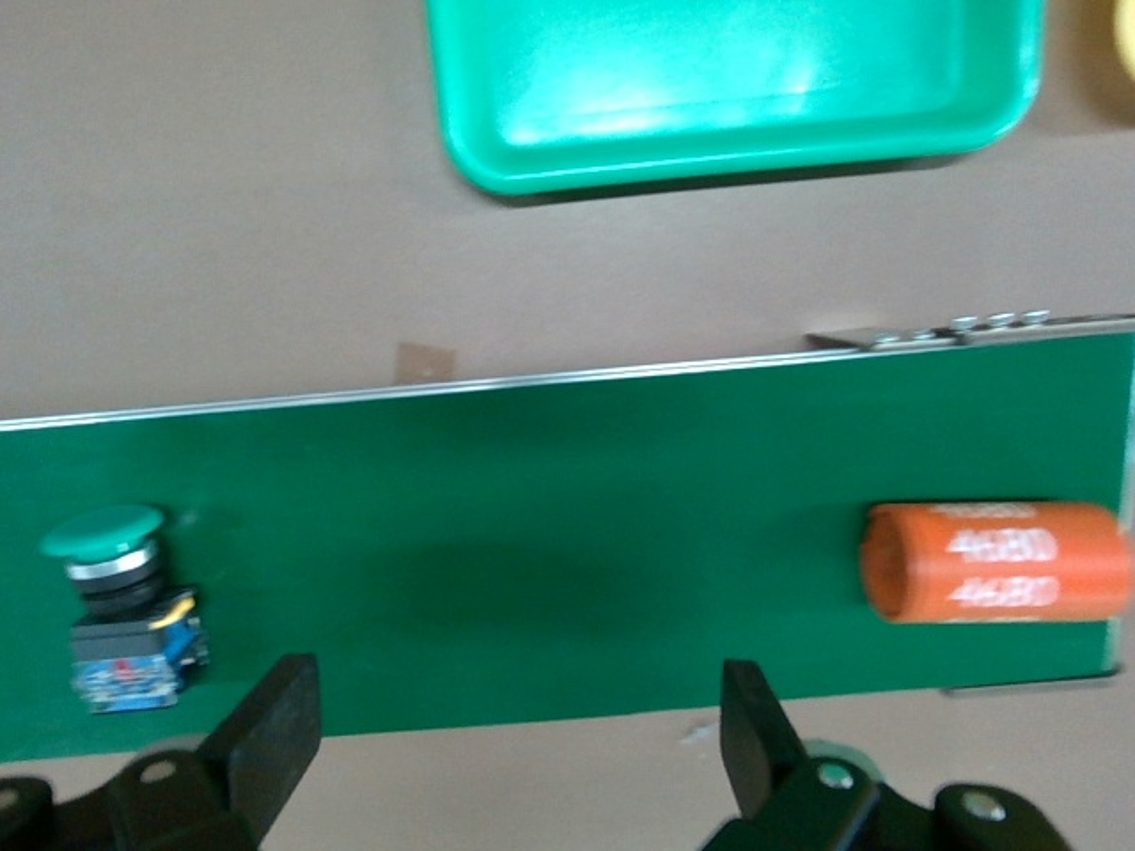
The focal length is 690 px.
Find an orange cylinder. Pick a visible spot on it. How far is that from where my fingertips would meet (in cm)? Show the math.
Where the fingertips would meet: pixel (526, 678), depth: about 16.4 cm
Orange cylinder: pixel (944, 562), depth: about 25.1 cm
Forward = object depth - fingertip depth = 25.1 - 16.4 = 8.7 cm
Right of the fingertips: about 14.8 cm
Down from the fingertips: about -1.0 cm
Distance = sqrt(forward^2 + right^2 + down^2) = sqrt(8.7^2 + 14.8^2 + (-1.0)^2) = 17.2 cm
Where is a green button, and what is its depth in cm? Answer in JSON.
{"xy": [109, 532], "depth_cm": 26.2}
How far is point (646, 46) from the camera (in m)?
0.305
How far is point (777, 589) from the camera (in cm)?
28.6
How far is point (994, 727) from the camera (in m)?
0.382
